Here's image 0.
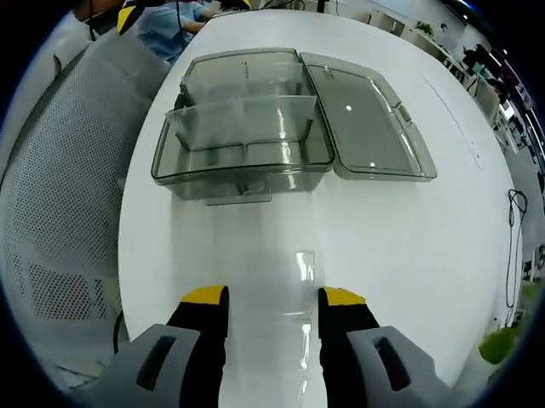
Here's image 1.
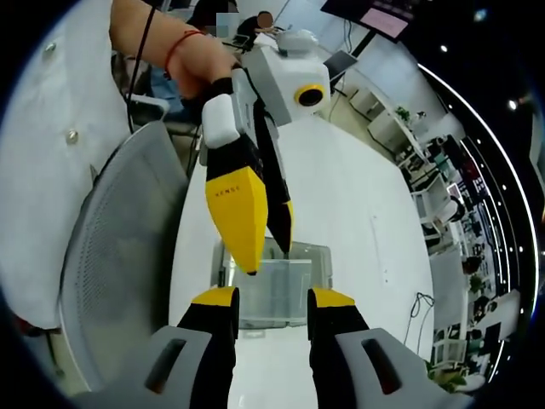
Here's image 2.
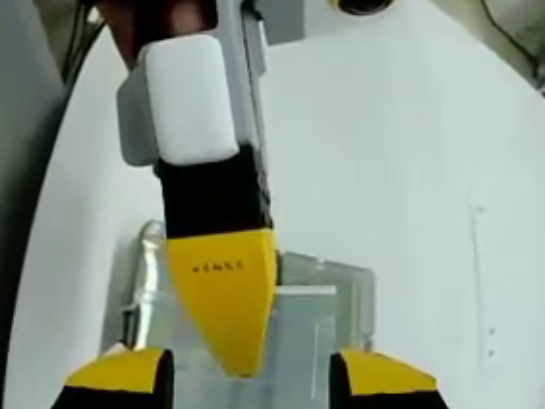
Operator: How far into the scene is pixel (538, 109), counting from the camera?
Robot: 969 millimetres.
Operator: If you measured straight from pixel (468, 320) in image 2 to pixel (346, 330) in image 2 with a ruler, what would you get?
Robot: 247 millimetres.
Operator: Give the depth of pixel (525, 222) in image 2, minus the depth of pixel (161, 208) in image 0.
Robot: 553 millimetres.
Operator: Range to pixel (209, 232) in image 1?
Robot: 317 millimetres.
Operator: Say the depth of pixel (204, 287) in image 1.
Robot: 268 millimetres.
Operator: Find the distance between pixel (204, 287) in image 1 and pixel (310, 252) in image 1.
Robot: 220 millimetres.
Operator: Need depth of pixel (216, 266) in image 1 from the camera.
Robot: 294 millimetres.
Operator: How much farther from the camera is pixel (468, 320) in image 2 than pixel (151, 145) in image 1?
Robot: 297 millimetres.
